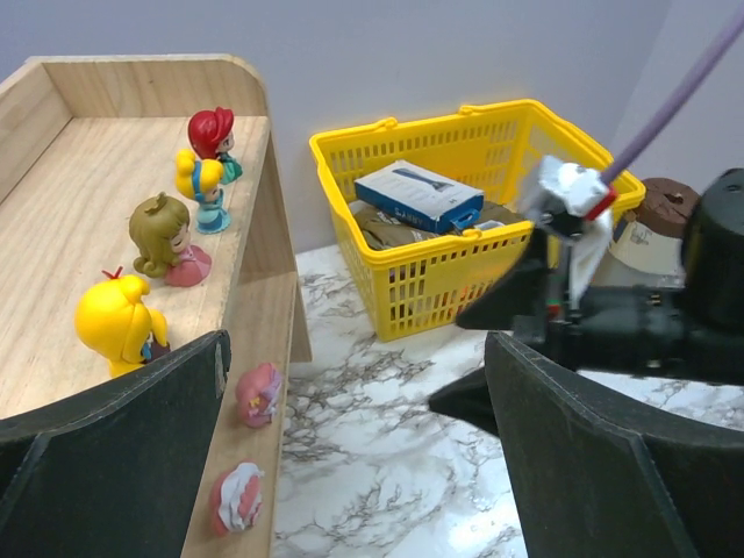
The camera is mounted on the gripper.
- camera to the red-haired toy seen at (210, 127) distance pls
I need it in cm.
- Approx. 33.1 cm
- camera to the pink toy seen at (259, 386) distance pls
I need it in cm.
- Approx. 41.5 cm
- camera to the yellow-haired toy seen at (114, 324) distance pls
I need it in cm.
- Approx. 20.7 cm
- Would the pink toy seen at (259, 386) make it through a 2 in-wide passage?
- Yes
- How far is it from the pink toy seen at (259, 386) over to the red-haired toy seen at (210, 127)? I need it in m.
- Approx. 0.225 m
